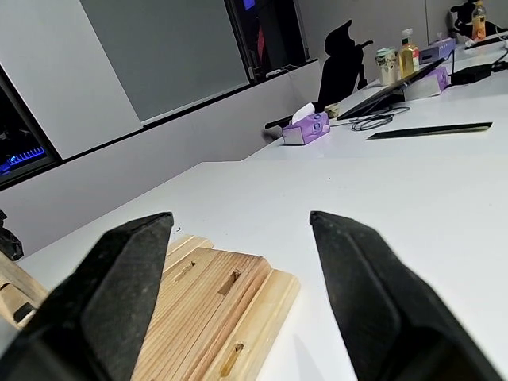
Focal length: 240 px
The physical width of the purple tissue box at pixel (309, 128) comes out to 6.8 cm.
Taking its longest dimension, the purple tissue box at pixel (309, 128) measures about 14.6 cm.
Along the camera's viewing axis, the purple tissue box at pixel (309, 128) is 71.7 cm out.
